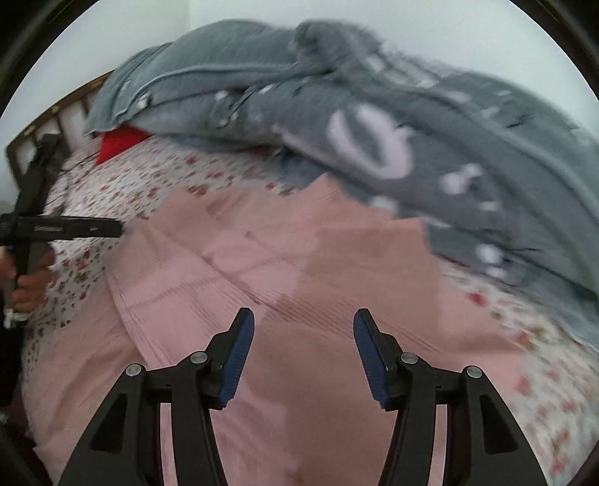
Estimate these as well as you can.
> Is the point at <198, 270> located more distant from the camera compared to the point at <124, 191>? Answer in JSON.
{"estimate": false}
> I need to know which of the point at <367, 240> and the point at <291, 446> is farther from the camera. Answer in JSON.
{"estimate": "point at <367, 240>"}
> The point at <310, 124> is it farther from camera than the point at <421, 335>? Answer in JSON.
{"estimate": true}
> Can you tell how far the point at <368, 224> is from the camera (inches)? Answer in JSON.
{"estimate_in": 8.9}
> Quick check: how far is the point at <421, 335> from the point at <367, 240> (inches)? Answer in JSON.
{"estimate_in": 4.0}
